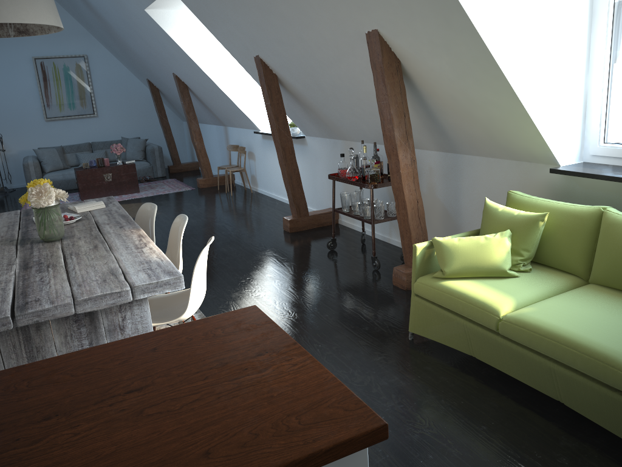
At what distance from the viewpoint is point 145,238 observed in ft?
10.0

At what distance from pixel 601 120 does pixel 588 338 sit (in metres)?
1.63

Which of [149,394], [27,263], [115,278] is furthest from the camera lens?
[27,263]

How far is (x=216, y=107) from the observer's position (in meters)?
8.48

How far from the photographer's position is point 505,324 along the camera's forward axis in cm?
259

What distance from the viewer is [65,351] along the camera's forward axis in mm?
2420

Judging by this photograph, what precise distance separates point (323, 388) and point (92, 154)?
10.2 m

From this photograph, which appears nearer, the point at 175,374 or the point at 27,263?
the point at 175,374

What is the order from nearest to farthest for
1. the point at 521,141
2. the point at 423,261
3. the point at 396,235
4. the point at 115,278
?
1. the point at 115,278
2. the point at 423,261
3. the point at 521,141
4. the point at 396,235

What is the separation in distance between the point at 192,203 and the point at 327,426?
7.05 meters

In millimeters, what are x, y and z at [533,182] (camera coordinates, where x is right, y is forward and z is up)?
(1481, 3594, 338)

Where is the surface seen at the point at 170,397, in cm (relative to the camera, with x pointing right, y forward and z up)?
(-31, 120, -37)

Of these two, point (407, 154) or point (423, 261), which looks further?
point (407, 154)

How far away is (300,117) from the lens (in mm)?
6067

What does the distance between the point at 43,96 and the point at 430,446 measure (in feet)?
34.4

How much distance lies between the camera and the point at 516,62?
3.04 meters

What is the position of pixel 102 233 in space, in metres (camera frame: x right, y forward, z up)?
(-1.26, 3.26, 0.00)

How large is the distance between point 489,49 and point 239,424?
8.41 ft

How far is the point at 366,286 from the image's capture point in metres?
4.22

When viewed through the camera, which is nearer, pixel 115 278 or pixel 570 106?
pixel 115 278

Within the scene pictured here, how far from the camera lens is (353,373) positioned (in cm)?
299

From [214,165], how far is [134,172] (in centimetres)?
170

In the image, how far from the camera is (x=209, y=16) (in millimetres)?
5361
